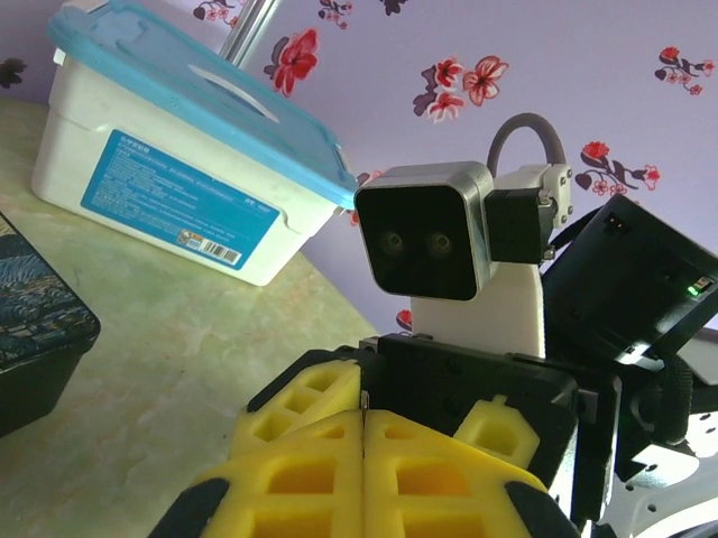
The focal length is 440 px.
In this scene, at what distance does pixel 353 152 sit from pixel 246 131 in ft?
1.097

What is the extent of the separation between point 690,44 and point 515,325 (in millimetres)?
610

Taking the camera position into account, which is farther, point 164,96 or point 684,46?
point 684,46

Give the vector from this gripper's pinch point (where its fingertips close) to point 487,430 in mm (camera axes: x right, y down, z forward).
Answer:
(33, 13, 21)

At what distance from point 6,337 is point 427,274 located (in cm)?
23.7

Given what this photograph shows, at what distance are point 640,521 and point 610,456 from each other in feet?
0.847

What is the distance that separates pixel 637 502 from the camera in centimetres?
31.9

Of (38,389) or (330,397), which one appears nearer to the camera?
(330,397)

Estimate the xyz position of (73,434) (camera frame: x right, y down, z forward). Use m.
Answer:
(-0.200, 0.116, 0.306)

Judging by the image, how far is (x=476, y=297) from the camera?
15.2cm

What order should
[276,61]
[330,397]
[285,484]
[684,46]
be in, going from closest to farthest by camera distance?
1. [285,484]
2. [330,397]
3. [684,46]
4. [276,61]

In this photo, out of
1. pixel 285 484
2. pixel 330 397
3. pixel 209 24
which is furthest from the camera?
pixel 209 24

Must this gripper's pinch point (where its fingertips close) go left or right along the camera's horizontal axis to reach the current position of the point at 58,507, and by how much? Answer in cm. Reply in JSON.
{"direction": "left", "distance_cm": 18.7}

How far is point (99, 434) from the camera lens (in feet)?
1.039

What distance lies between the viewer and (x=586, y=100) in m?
0.596

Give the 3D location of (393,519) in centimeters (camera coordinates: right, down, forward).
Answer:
(0.4, 3.2, 5.6)

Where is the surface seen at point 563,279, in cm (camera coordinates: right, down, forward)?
(9.2, 0.5, 19.8)

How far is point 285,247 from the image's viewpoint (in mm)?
537

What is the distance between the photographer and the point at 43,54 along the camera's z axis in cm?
56.0

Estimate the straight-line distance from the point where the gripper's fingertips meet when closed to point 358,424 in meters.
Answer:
0.013

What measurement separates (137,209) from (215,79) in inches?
6.77

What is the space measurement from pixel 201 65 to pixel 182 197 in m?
0.165

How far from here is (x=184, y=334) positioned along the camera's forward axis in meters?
0.438

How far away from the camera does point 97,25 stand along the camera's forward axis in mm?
399

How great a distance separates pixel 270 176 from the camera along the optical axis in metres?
0.461

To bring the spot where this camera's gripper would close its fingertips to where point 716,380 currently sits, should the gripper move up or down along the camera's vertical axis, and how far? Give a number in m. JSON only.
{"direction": "down", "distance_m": 0.034}

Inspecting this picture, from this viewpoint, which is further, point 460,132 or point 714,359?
point 460,132
